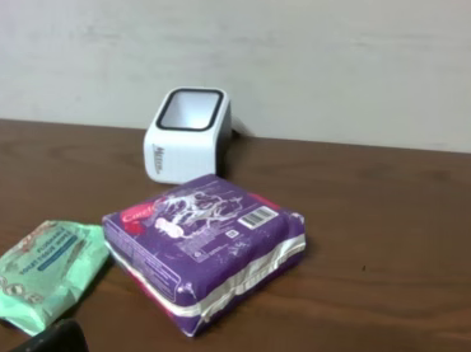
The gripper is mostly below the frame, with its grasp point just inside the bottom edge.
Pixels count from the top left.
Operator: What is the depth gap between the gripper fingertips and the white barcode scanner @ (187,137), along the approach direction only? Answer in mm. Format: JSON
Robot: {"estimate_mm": 383}
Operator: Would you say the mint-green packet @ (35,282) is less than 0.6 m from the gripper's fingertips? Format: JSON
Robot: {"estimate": true}
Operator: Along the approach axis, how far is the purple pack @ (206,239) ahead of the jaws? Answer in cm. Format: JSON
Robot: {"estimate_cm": 19.7}
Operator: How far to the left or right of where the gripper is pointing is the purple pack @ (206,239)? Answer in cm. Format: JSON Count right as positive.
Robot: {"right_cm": -5.9}
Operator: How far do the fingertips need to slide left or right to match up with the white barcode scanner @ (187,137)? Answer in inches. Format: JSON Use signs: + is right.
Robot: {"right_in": -4.4}
